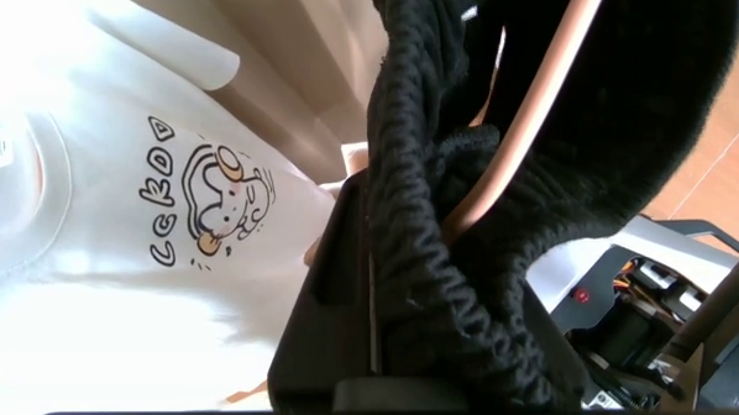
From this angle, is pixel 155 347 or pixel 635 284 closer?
pixel 155 347

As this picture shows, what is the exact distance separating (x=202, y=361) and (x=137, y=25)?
376mm

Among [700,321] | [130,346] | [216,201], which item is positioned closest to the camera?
[130,346]

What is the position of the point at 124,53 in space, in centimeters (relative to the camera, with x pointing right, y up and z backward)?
(-26.8, 16.9, -43.6)

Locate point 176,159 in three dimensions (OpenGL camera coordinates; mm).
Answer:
(-222, 55, -460)

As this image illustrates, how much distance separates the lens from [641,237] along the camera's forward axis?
35.32 inches

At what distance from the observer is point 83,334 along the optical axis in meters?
0.292

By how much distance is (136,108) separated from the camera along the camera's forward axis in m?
0.426

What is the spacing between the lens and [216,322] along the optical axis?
430 mm

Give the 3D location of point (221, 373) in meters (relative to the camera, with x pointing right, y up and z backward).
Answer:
(-0.140, -0.158, -0.382)

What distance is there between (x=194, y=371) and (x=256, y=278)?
0.255m

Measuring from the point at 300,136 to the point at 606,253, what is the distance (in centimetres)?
75.4

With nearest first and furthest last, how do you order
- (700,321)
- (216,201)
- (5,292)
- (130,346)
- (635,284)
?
1. (5,292)
2. (130,346)
3. (700,321)
4. (216,201)
5. (635,284)

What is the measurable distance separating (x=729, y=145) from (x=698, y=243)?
0.477m

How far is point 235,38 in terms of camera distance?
66.4 centimetres

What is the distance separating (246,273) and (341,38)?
19.21 inches

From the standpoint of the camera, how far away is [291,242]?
783 millimetres

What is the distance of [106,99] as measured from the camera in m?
0.392

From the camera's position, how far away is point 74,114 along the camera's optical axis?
35.2cm

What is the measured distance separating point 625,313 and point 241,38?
3.319 feet

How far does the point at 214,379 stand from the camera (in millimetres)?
370

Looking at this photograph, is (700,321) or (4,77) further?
(700,321)

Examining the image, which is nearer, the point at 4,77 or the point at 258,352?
the point at 4,77
